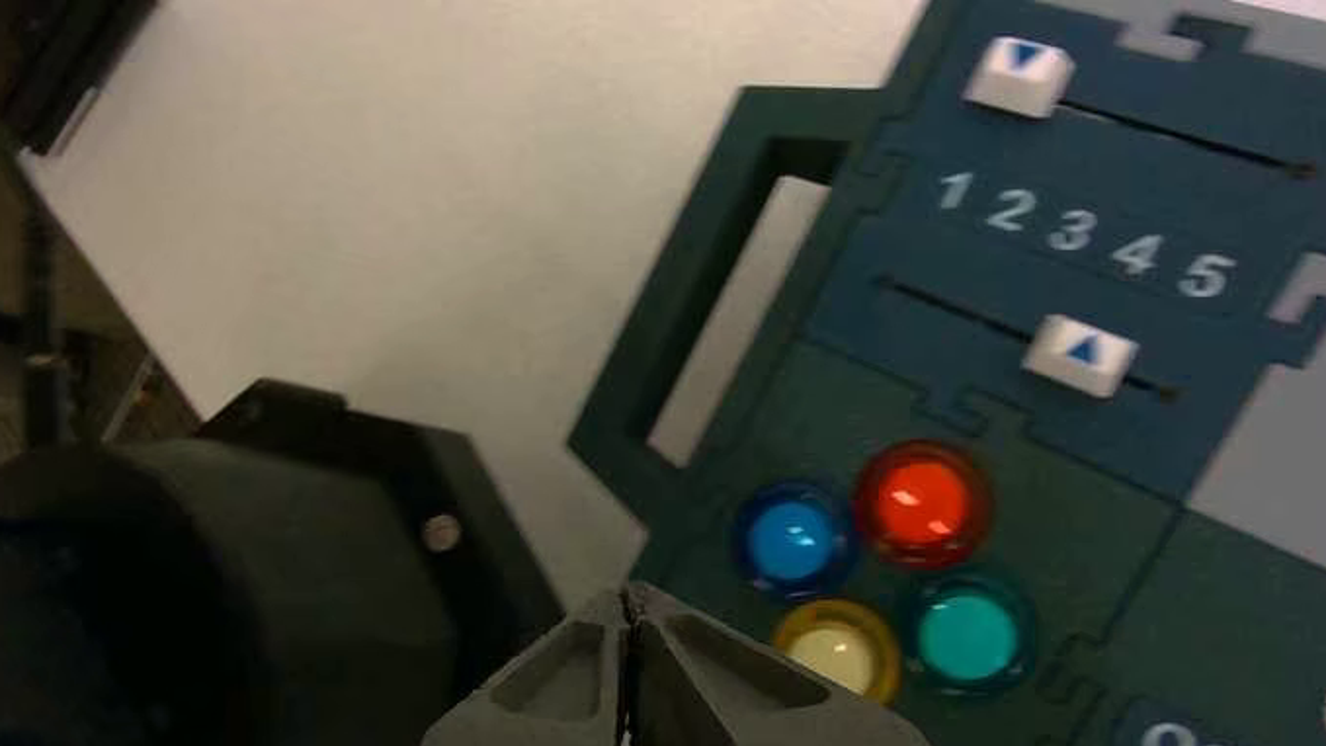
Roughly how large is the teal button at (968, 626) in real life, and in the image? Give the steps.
Physical size ≈ 2.1 cm
Endpoints: (968, 592), (968, 682)
Size in the image = 682 - 592 = 90 px
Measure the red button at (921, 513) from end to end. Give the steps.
Physical size ≈ 3.1 cm
Endpoints: (921, 442), (921, 565)
Size in the image = 565 - 442 = 123 px
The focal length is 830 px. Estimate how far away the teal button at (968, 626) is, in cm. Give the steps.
Depth = focal length · physical size / size in the image = 830 · 2.1 / 90 = 19.4 cm
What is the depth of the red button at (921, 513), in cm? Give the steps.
Depth = focal length · physical size / size in the image = 830 · 3.1 / 123 = 20.9 cm
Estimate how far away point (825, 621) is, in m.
0.21
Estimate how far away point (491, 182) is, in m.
0.37
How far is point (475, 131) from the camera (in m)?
0.37
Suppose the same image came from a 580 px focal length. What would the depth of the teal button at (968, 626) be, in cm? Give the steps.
Depth = focal length · physical size / size in the image = 580 · 2.1 / 90 = 13.5 cm
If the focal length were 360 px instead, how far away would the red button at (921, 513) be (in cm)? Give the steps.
Depth = focal length · physical size / size in the image = 360 · 3.1 / 123 = 9.1 cm
